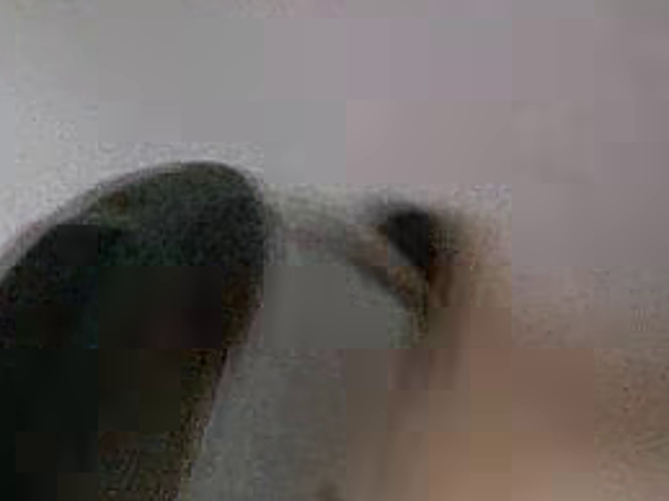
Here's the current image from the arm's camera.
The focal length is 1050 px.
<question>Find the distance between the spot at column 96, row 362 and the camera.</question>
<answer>7.4 centimeters.</answer>
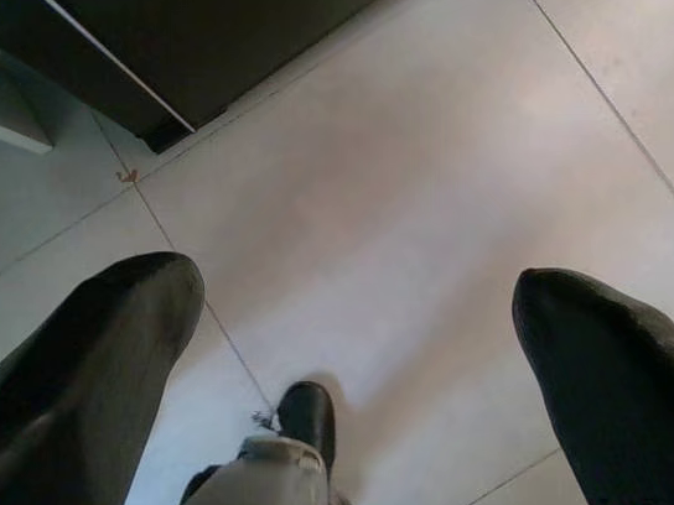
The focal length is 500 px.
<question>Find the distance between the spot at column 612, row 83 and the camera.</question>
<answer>69.0 centimeters.</answer>
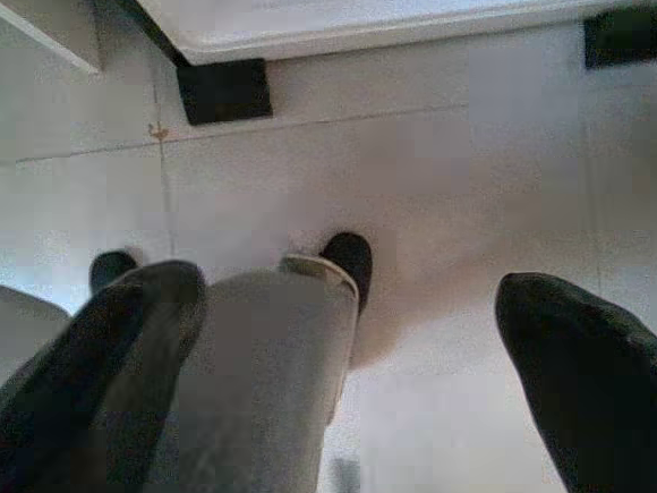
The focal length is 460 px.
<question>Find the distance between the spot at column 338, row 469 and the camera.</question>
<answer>65.0 centimeters.</answer>
